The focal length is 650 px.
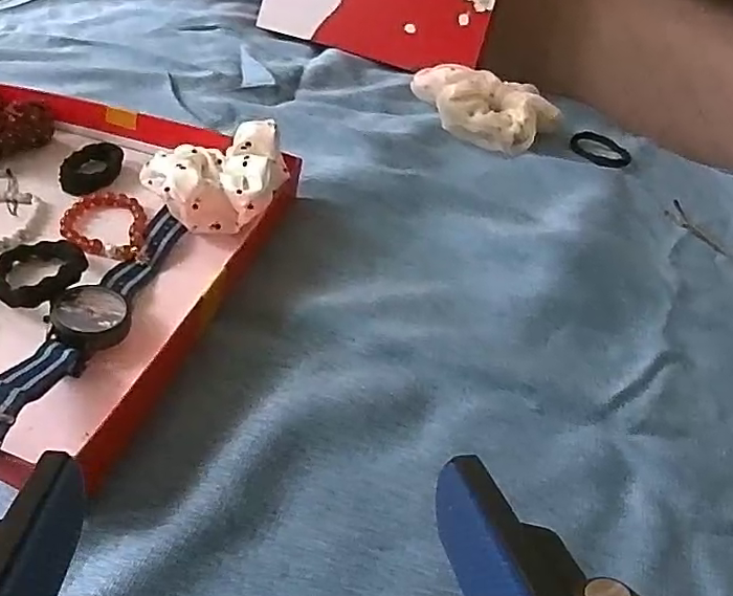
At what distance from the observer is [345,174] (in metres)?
0.420

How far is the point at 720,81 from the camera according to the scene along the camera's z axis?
0.592 metres

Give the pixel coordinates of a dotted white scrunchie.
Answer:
(214, 184)

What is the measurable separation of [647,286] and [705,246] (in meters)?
0.106

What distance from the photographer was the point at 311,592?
21.9 cm

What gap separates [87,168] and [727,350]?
0.436 meters

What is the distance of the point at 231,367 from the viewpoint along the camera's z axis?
11.58 inches

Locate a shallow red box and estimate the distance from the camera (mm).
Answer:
(134, 402), 245 mm

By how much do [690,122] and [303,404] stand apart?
22.29 inches

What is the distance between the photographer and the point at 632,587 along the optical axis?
0.242m

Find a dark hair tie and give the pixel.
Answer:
[601, 150]

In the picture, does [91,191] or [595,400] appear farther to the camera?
[91,191]

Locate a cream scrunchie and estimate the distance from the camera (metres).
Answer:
(486, 106), 0.512 metres

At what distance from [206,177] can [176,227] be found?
0.033 metres

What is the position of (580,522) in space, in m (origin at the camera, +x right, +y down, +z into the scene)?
(0.098, 0.098, 0.265)

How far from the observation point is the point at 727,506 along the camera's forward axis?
28.4 centimetres

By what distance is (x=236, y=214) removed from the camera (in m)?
0.351

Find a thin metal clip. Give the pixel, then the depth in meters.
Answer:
[704, 235], 0.471 meters

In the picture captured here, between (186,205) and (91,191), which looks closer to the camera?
(186,205)

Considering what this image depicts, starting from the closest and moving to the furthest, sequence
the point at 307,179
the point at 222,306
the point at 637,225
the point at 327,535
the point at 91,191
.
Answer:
the point at 327,535 → the point at 222,306 → the point at 91,191 → the point at 307,179 → the point at 637,225

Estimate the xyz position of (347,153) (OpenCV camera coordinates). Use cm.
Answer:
(-1.2, -10.2, 44.9)

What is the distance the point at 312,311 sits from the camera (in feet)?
1.091

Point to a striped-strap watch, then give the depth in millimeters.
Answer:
[88, 317], 276 millimeters
